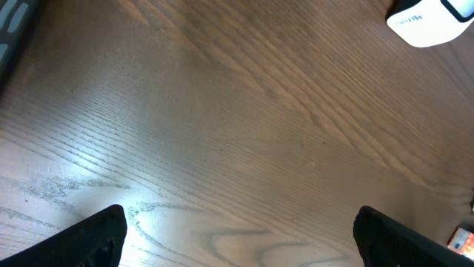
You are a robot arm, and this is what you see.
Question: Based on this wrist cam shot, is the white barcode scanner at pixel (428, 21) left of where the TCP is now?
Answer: no

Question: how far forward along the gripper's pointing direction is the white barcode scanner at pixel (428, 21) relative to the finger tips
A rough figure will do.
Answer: Close to 11 in.

